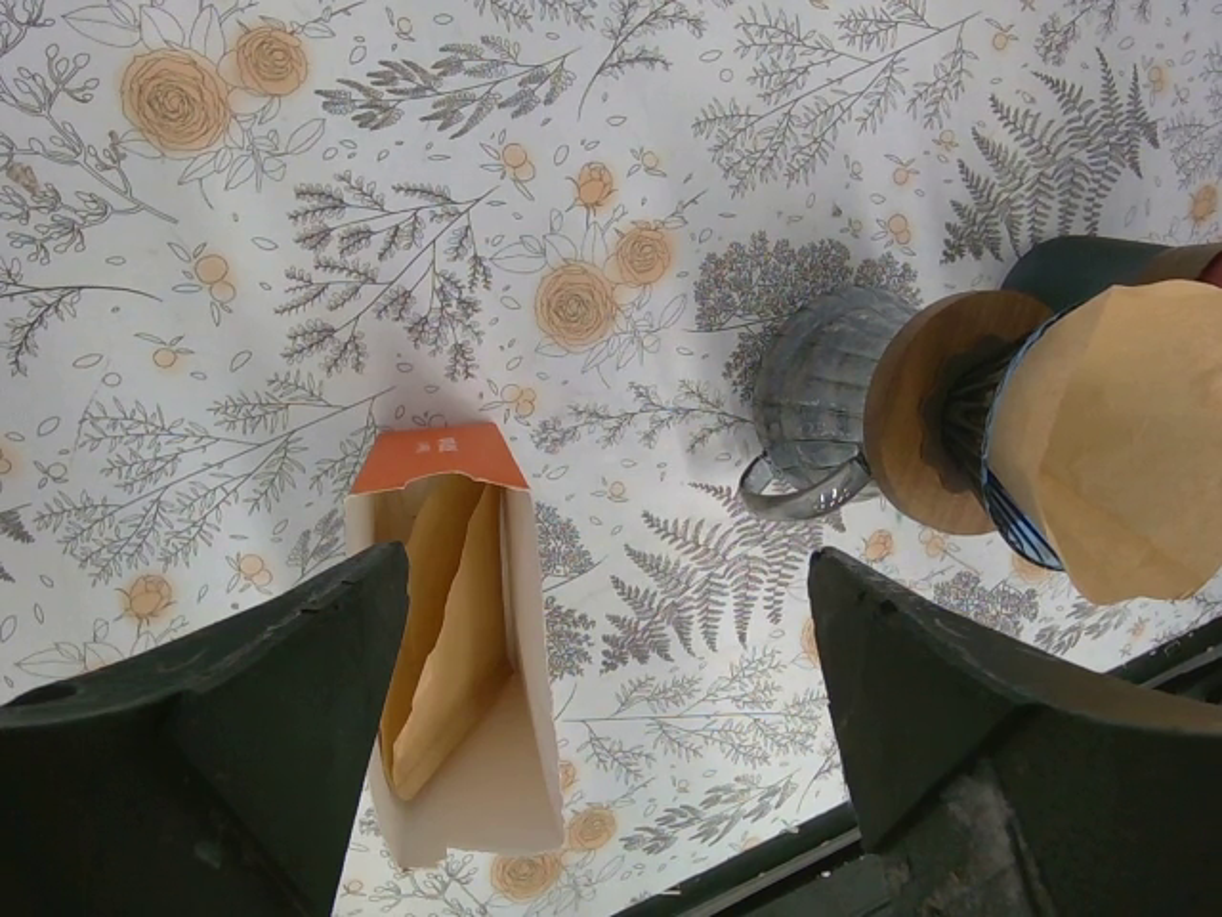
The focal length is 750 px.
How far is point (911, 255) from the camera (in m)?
0.40
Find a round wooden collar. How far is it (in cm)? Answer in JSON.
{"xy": [965, 329], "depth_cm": 28.7}
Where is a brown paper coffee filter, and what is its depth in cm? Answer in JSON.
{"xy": [1104, 449], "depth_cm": 21.5}
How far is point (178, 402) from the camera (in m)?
0.32
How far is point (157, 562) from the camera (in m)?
0.33
